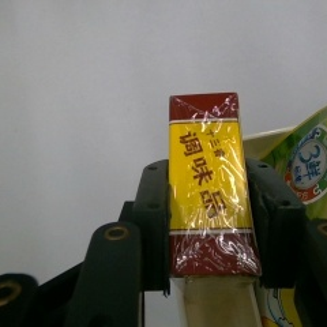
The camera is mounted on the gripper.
Depth reading at the small red-and-yellow box @ (207,184) in mm? No need to be exact. Use a full sentence.
Answer:
From the look of it, the small red-and-yellow box @ (207,184) is 90 mm from the camera.
How far into the scene is the spot at (195,106), counting from the camera in mm? No need to be exact. Use a full sentence.
Answer:
The camera depth at the spot at (195,106) is 112 mm.
What's the camera's distance to the spot at (53,192) in mm? No need to be exact. Use a full sentence.
Answer:
From the viewpoint of this photo, the spot at (53,192) is 235 mm away.
Does the camera see the spot at (277,297) at a greater distance than the spot at (319,108)? Answer yes or no.
Answer:
No
Need depth of the spot at (114,153) from the camera. [mm] No need to be exact. Use a full sentence.
Answer:
The distance between the lens and the spot at (114,153) is 241 mm.
I'd like the distance from the camera to the spot at (131,83). [mm] No need to be exact. Use a full sentence.
Answer:
The distance from the camera to the spot at (131,83) comes out to 254 mm.
